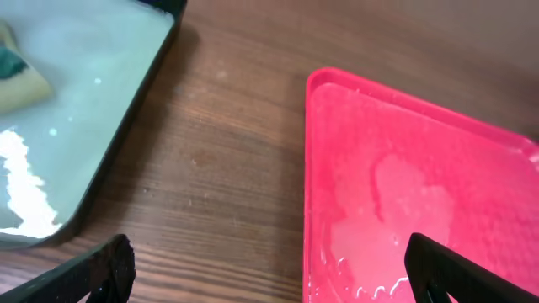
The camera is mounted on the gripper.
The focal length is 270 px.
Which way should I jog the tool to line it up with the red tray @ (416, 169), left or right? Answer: right
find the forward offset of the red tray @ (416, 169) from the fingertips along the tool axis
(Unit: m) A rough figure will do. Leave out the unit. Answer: 0.21
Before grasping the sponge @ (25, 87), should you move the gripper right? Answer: no
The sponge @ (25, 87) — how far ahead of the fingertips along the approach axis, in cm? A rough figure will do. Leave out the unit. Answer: 12
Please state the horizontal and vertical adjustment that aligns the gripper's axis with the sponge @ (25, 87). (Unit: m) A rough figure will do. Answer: left 0.18, up 0.03
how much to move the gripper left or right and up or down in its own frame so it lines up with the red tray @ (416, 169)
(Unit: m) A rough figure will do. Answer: right 0.17, down 0.09
